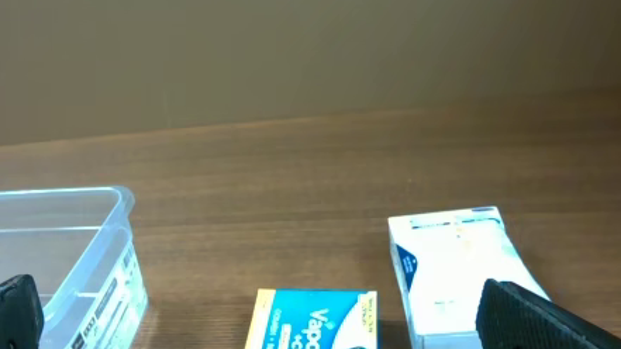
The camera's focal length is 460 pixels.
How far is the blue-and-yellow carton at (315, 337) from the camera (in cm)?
27.3
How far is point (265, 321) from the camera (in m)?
0.29
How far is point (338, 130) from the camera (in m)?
0.58
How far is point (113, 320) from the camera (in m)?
0.29
